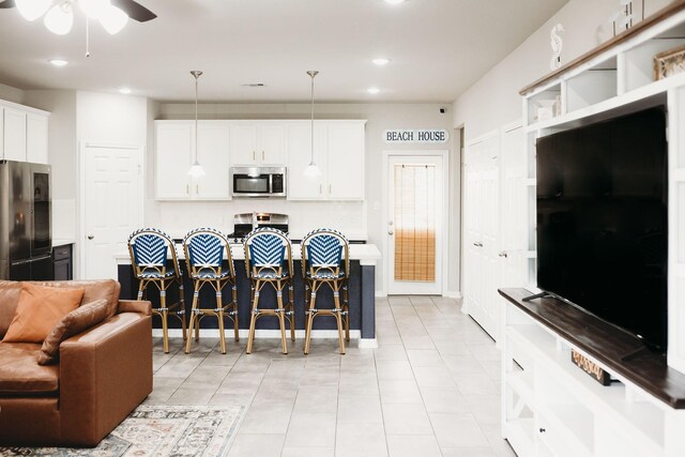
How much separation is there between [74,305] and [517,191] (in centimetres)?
348

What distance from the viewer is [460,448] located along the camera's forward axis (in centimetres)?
312

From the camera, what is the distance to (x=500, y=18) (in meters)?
4.12

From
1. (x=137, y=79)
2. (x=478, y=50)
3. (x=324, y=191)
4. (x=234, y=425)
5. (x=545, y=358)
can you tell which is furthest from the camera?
(x=324, y=191)

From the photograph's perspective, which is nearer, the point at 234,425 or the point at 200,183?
the point at 234,425

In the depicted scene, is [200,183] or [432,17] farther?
[200,183]

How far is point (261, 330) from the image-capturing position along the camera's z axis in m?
5.61

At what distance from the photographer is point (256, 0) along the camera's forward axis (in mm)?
3791

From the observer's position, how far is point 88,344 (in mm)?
3076

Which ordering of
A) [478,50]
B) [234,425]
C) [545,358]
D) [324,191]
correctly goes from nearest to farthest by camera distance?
[545,358] < [234,425] < [478,50] < [324,191]

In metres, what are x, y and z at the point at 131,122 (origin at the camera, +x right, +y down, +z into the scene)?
(-2.72, -1.36, 7.31)

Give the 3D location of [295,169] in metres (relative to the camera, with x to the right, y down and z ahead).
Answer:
(-0.63, -0.79, 7.63)

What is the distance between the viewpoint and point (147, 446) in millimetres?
3135

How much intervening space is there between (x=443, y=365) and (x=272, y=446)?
200 cm

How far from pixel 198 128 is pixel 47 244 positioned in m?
2.47

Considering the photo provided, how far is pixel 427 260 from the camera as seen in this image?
809cm

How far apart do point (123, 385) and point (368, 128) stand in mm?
5315

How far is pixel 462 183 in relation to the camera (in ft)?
25.9

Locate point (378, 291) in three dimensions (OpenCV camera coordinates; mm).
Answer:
(506, 892, 8031)

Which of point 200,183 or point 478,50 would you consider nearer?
point 478,50

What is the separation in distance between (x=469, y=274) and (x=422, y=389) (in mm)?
2849

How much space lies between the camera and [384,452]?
3.08 metres

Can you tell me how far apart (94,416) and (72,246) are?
14.0 ft
